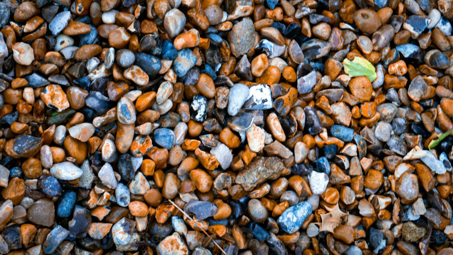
[request] What's the depth to the pebble near x=242, y=37? In meters, please. Round it.
[reply] 0.56 meters
[request] Depth estimate for the green leaf fragment near x=360, y=68, please. In meters, please. Round it.
[reply] 0.58 meters
[request] What is the depth value of the dark blue stone near x=294, y=217? In meters, please. Round it.
[reply] 0.53 meters
[request] Which one is less deep in the scene, the point at x=385, y=87 or the point at x=74, y=97?
[reply] The point at x=74, y=97
[request] What depth does the camera see the stone near x=259, y=171 at? In meters, please. Round it.
[reply] 0.53 meters
[request] the depth at the point at x=214, y=78? In meters, please. Round it.
[reply] 0.56 meters
[request] How far is the pebble near x=242, y=37 away from the dark blue stone near x=294, y=217? In meters, please. Round it.
[reply] 0.20 meters
